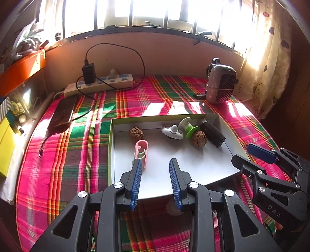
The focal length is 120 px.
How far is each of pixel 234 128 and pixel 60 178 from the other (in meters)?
0.42

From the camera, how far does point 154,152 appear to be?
210mm

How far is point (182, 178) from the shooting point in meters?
0.09

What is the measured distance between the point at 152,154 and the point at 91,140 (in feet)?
0.41

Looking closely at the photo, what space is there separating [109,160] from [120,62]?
0.41 m

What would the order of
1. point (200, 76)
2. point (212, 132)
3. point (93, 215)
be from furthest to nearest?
point (200, 76) > point (212, 132) > point (93, 215)

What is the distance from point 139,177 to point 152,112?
0.21 meters

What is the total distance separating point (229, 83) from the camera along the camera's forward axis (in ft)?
0.99

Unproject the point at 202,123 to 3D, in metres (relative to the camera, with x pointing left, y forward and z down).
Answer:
(-0.101, 0.242, -0.018)

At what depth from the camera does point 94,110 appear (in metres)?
0.28

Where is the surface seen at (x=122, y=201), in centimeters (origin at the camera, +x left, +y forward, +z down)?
(2.2, 6.7, 4.6)

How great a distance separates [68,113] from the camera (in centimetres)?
24.9

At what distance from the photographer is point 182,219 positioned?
5.30 inches

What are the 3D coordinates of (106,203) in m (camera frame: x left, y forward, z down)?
(0.030, 0.058, 0.044)

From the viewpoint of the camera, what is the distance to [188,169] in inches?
7.58

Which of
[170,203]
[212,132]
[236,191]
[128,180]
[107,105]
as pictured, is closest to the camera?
[128,180]

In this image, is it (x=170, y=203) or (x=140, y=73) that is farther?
(x=140, y=73)

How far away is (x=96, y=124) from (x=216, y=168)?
269mm

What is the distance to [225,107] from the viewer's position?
1.172 ft

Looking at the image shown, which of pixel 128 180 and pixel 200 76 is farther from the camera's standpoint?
pixel 200 76

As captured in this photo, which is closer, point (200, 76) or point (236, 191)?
point (236, 191)

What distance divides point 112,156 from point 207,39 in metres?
0.60

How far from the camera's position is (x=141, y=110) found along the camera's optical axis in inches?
11.54
